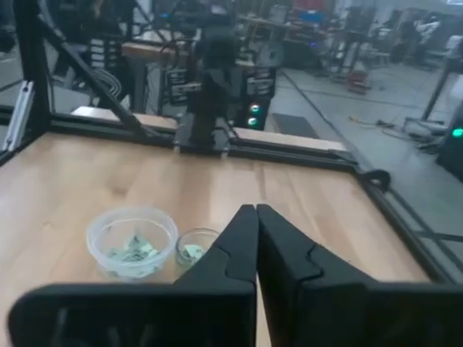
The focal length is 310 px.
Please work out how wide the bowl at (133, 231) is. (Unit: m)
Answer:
Approximately 0.10 metres.
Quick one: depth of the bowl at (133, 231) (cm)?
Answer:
It's roughly 42 centimetres from the lens.
